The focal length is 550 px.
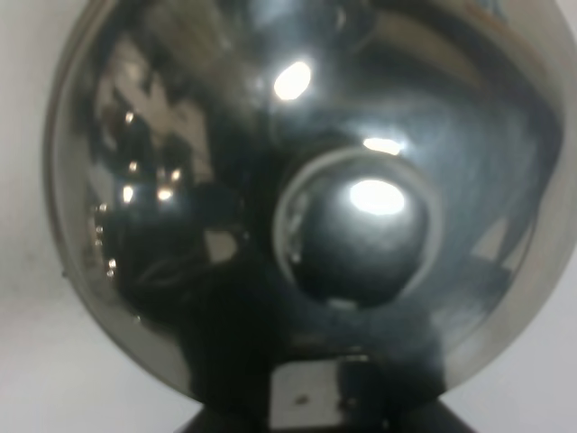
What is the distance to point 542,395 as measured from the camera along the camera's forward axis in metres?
0.392

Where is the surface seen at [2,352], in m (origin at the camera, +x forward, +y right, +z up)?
(0.250, -0.130, -0.061)

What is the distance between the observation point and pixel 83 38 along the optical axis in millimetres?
163

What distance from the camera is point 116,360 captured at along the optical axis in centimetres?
30.2

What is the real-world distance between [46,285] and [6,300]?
0.63 inches

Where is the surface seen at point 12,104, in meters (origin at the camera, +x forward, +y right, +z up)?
(0.169, -0.085, 0.035)

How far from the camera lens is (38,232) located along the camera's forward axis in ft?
0.689

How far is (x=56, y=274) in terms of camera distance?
0.758 feet

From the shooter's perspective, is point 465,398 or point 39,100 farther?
point 465,398

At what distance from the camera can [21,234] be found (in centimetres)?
20.7

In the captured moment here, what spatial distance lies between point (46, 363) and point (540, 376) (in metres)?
0.316

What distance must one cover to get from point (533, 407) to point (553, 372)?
32mm

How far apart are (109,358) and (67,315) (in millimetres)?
53

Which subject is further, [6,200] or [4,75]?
[6,200]

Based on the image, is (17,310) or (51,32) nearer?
(51,32)

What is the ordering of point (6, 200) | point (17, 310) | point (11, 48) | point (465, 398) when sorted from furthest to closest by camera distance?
point (465, 398) → point (17, 310) → point (6, 200) → point (11, 48)

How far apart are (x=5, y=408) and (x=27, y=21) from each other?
213 millimetres

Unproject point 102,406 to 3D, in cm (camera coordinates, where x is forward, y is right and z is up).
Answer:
(33.3, -11.3, -11.3)

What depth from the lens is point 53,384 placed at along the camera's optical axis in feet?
0.952

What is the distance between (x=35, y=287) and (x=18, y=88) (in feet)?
0.316

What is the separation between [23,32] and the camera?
156mm

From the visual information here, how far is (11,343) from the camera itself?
0.249 meters

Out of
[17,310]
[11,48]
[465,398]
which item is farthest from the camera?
[465,398]
